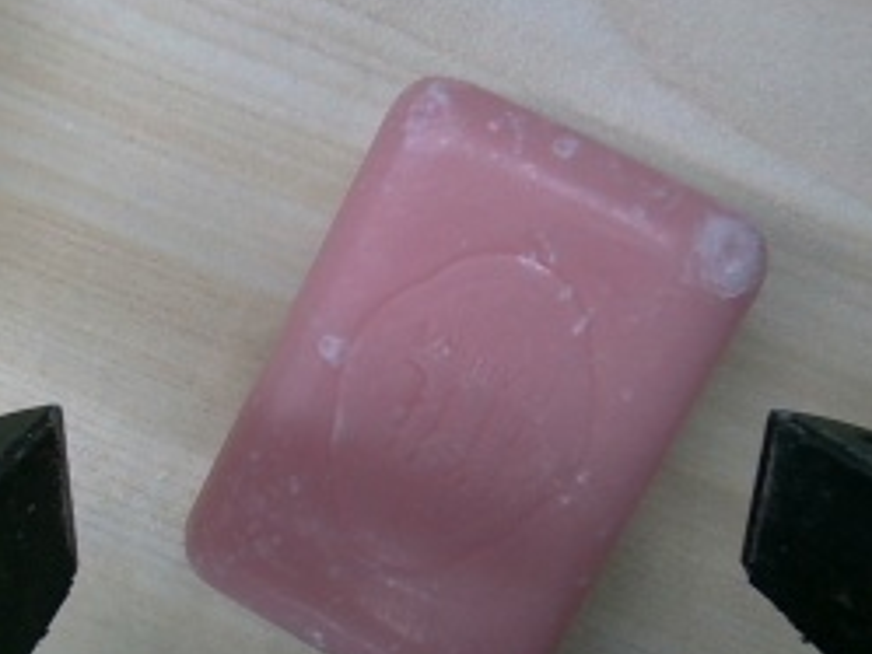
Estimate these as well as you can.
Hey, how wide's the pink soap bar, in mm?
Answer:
That'd be about 50 millimeters.
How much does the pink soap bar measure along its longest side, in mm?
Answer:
It's about 74 millimeters long.
